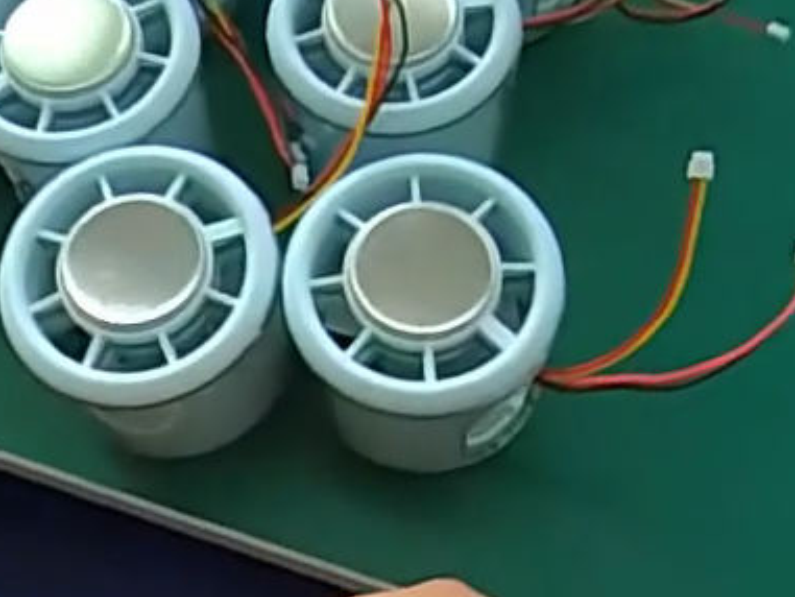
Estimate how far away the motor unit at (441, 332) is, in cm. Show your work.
Edge pixels: (422, 153), (422, 473)
Physical size: about 7.1 cm
Apparent size = 473 - 153 = 320 px
Focal length: about 1220 px
Depth = focal length * physical size / apparent size = 1220 * 7.1 / 320 = 27.1 cm
